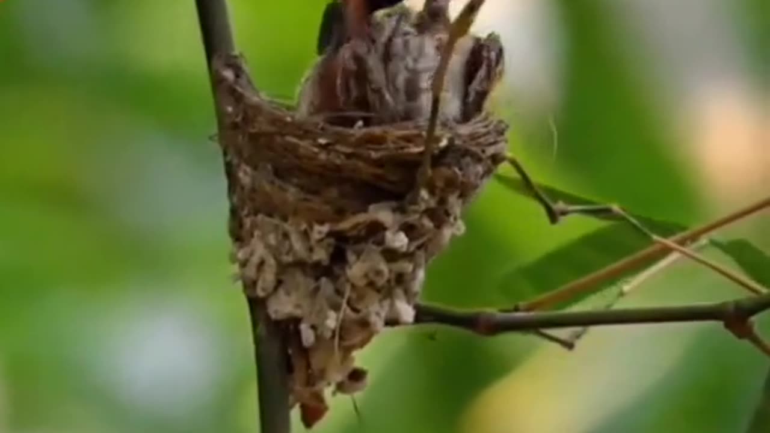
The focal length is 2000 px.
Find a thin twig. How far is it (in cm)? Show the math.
Pixel: (634, 285)
Opposite edges: (568, 338), (700, 241)
Apparent span = sqrt((700 - 568)^2 + (338 - 241)^2) = 164 px
Real span: about 4.2 cm
Depth = focal length * real span / apparent span = 2000 * 4.2 / 164 = 51.2 cm
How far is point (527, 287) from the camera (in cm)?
55.0
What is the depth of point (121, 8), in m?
0.69
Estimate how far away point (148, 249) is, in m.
0.69
